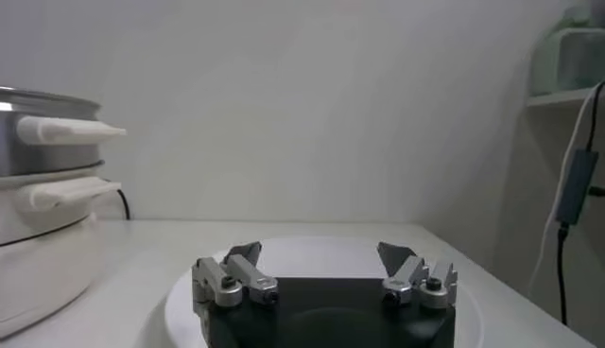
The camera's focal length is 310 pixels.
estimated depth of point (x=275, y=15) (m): 0.602
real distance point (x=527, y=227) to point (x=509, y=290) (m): 0.410
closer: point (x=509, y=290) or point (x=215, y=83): point (x=509, y=290)
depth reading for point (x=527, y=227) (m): 0.711
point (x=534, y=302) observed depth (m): 0.725
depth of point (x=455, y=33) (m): 0.628
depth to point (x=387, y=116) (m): 0.648
